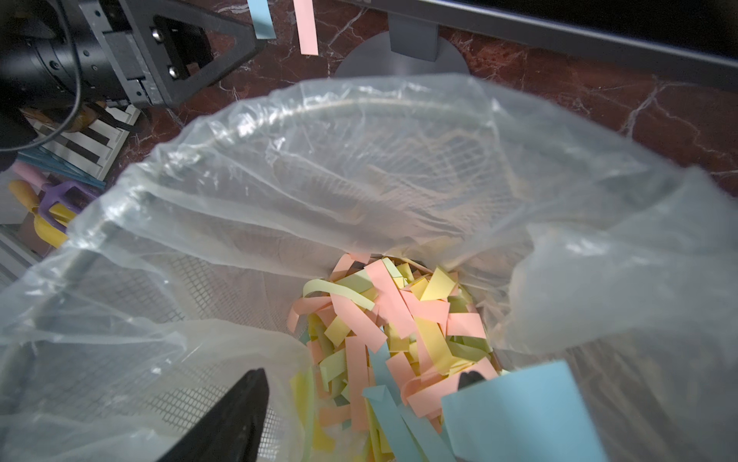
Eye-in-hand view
How far am I from the pink sticky note near (x=349, y=312), measured at the fingertips, in m?

0.163

What's the sideways correction so the jaws line up with the blue note near (x=519, y=417), in m? Count left as positive.

-0.032

Need depth of the blue note near (x=519, y=417) from the camera. Report lengths in m.

0.053

